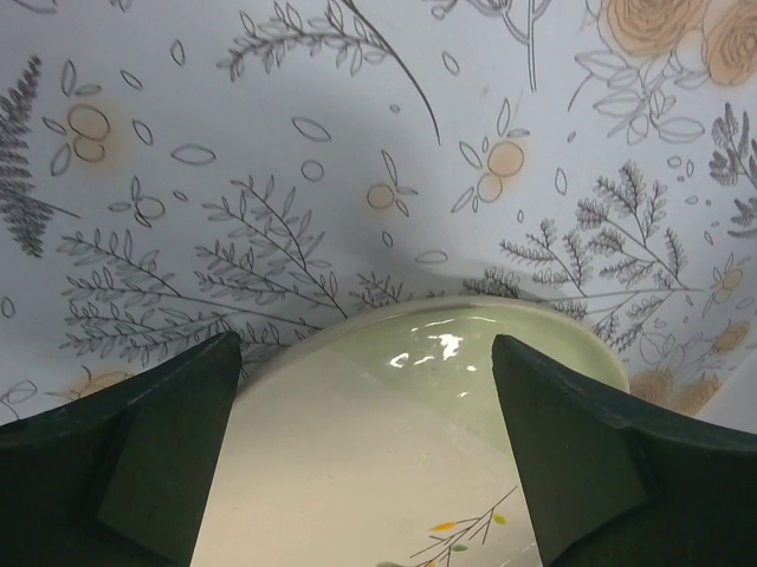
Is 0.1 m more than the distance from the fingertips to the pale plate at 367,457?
yep
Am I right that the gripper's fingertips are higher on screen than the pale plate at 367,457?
yep
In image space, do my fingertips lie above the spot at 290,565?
yep
